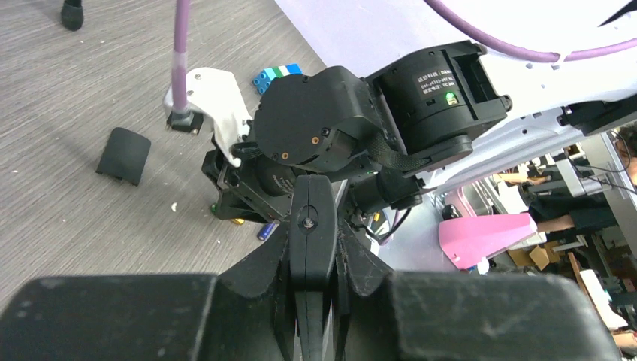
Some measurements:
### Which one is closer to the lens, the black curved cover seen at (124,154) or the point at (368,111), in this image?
point at (368,111)

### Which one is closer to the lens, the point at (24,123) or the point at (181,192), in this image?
point at (24,123)

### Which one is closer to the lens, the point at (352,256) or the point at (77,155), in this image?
point at (352,256)

